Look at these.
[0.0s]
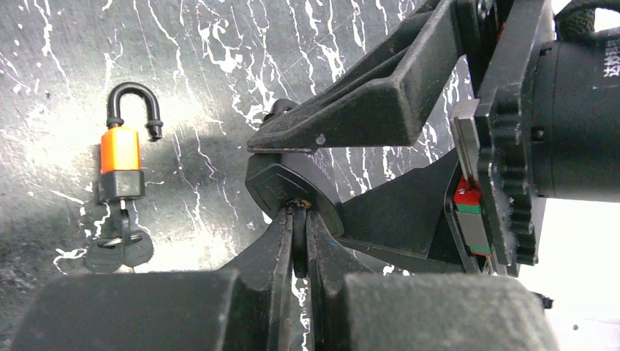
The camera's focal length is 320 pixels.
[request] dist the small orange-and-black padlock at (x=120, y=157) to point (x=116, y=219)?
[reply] Around 5.9 centimeters.
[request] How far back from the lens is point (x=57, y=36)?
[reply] Around 20.0 centimeters.
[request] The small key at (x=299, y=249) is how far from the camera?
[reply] Around 11.9 centimeters.
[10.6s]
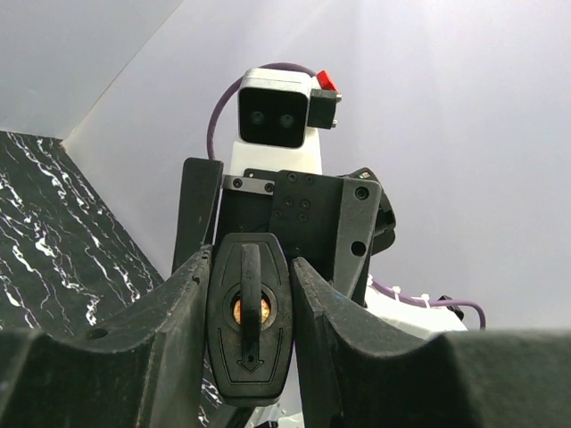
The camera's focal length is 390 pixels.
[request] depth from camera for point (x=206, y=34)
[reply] Around 82.5 centimeters.
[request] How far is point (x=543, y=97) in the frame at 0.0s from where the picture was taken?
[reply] Around 9.5 centimeters.
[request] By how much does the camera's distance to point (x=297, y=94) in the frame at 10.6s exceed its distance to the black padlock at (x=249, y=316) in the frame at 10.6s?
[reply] Around 10.9 centimeters.
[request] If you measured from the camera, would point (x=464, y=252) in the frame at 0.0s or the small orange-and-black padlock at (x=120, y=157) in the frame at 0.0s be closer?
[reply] Point (x=464, y=252) in the frame at 0.0s.
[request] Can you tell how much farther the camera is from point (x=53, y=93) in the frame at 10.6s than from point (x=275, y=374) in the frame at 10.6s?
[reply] Around 65.7 centimeters.
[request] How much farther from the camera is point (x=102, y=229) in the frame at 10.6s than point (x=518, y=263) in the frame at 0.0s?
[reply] 67.7 centimeters.
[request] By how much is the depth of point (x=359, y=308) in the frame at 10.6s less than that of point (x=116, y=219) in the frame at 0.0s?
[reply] 12.2 centimeters.
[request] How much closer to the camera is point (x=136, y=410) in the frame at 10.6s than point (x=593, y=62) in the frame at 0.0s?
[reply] 3.1 centimeters.
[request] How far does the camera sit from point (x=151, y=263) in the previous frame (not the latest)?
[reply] Around 22.9 centimeters.
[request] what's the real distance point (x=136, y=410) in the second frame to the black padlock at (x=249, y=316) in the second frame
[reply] Around 5.7 centimeters.
